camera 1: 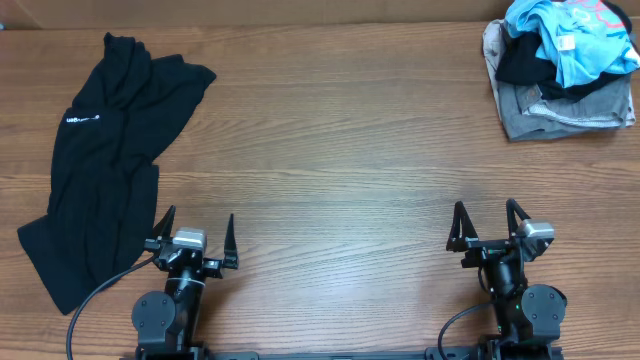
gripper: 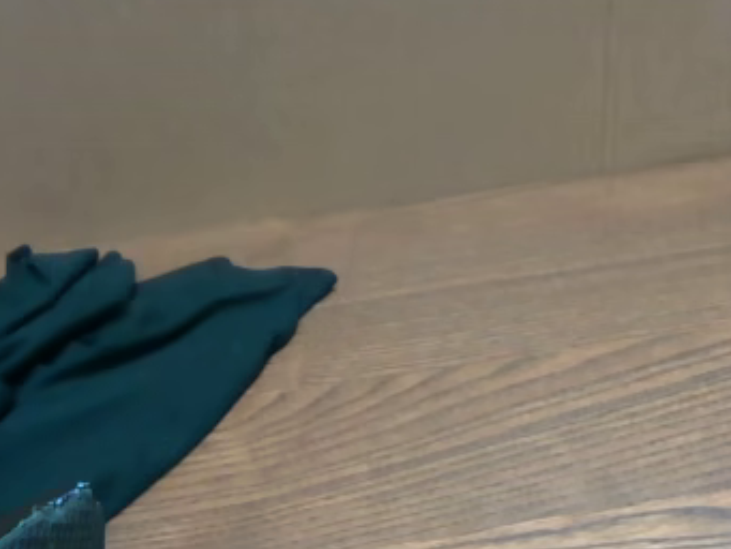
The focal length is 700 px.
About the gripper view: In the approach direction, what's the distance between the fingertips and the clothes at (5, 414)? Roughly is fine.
0.24 m forward.
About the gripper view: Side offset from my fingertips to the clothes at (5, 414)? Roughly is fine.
That's 0.24 m to the left.
